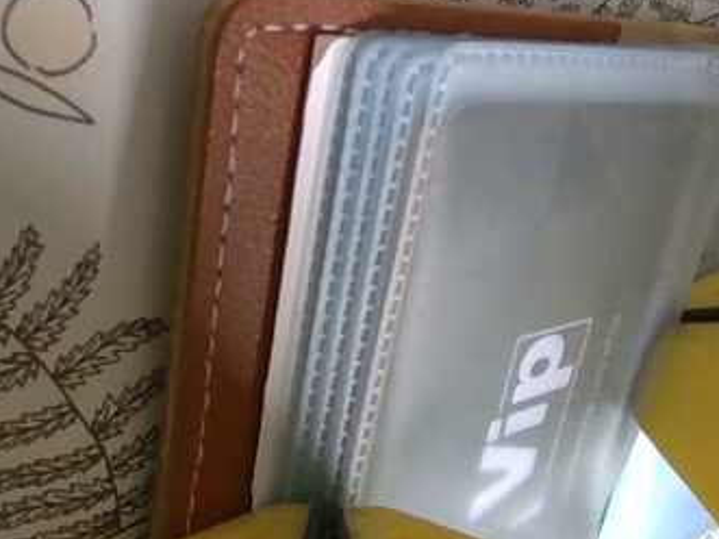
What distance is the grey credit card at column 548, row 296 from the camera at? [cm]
That's 10.1 cm.
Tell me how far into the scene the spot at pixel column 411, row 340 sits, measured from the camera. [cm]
Roughly 8.7 cm.
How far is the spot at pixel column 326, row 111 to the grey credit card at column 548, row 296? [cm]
I'd say 4.1 cm.
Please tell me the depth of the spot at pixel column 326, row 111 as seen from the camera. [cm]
7.4 cm, roughly.
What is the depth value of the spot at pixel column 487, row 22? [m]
About 0.085 m from the camera.
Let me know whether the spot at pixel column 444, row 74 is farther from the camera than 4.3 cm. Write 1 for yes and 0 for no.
1
